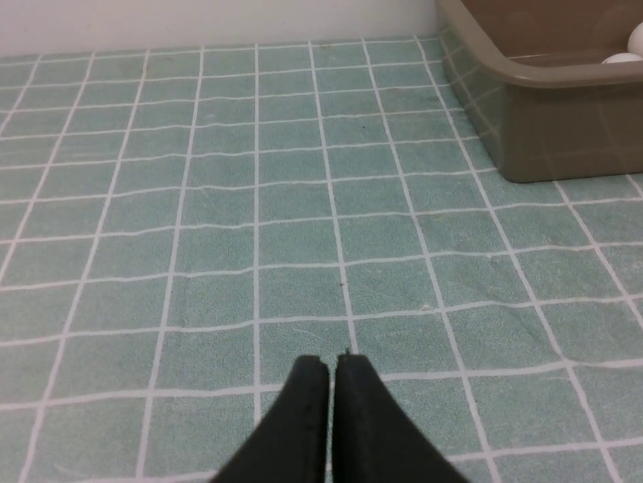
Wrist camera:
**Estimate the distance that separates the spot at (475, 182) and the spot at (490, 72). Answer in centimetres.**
8.8 centimetres.

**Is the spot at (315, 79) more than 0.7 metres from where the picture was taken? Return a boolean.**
False

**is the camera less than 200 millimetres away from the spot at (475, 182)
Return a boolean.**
False

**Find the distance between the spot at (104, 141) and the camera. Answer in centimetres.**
43.1 centimetres.

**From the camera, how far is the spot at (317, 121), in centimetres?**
45.0 centimetres.

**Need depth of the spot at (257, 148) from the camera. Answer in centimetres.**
42.3 centimetres.

